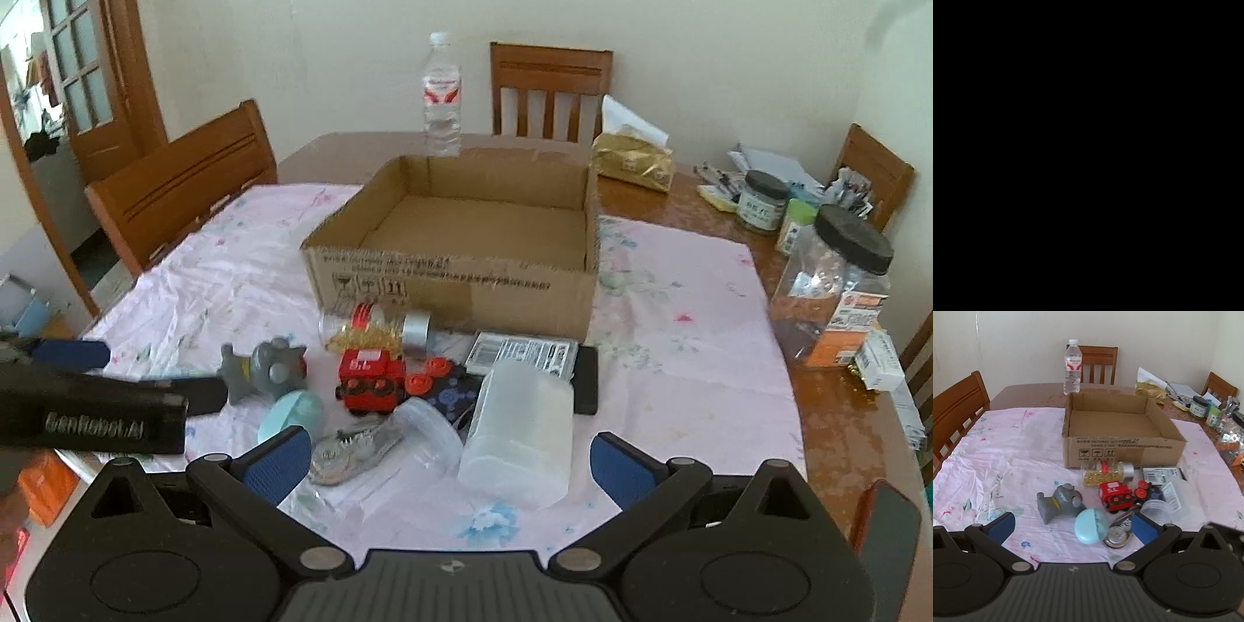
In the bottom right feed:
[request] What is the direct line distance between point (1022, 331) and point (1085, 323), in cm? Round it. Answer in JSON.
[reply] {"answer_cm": 49}
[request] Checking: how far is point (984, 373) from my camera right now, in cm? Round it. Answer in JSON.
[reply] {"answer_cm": 121}
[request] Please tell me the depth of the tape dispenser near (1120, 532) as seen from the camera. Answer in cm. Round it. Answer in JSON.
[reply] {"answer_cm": 25}
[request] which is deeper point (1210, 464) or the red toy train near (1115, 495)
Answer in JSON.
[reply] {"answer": "point (1210, 464)"}
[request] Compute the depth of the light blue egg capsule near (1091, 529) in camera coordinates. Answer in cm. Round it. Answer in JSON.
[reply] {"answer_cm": 24}
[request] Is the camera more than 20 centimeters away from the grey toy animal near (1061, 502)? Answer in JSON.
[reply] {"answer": true}
